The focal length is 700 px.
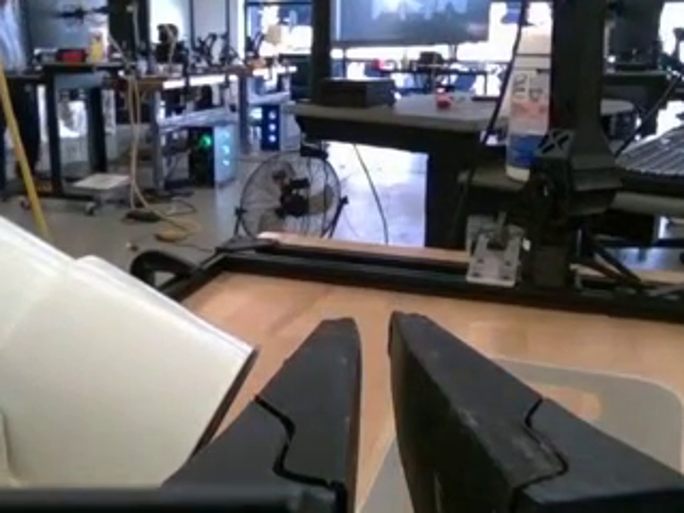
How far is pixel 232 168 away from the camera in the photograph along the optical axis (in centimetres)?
494.8

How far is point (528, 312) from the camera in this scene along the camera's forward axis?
2.393 feet

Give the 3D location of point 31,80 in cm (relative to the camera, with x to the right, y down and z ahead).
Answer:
(-190.5, -107.5, 408.5)

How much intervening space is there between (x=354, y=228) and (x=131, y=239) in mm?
1342

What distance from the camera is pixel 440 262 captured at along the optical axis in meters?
0.826

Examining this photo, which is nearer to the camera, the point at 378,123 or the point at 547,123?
the point at 547,123

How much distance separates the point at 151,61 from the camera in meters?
4.628

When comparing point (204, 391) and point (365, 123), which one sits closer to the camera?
point (204, 391)

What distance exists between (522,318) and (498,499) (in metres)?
0.671

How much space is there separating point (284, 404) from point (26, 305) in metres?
0.254

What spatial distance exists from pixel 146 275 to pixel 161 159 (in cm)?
413.6

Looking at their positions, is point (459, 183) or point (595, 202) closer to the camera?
point (595, 202)

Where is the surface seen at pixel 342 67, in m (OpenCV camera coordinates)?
(-0.001, -0.375, 1.364)

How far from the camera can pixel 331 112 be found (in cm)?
130.7

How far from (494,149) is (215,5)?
461.9 centimetres

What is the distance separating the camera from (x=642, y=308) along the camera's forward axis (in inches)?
28.18

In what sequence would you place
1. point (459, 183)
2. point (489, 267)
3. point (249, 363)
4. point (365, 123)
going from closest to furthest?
point (249, 363)
point (489, 267)
point (459, 183)
point (365, 123)

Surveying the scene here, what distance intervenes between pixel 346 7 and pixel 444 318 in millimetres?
788

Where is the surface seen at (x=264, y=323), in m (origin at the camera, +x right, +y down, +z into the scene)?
(-0.077, 0.065, 0.686)

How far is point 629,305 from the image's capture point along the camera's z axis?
718 mm

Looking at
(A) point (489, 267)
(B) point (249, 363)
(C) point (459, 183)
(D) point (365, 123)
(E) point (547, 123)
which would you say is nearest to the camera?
(B) point (249, 363)

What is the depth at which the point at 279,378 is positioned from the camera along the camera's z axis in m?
0.083

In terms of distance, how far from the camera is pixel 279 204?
358.5cm
